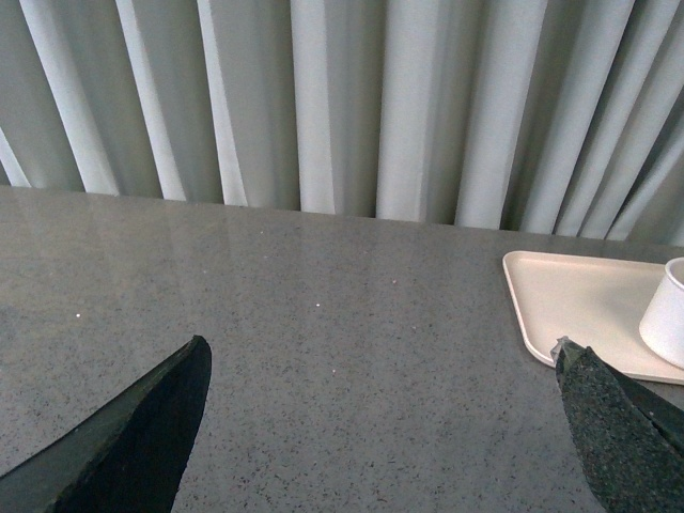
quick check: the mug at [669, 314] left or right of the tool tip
right
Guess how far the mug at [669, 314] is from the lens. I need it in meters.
about 0.406 meters
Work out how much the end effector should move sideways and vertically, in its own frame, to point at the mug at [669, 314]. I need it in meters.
right: 0.308 meters and down: 0.177 meters
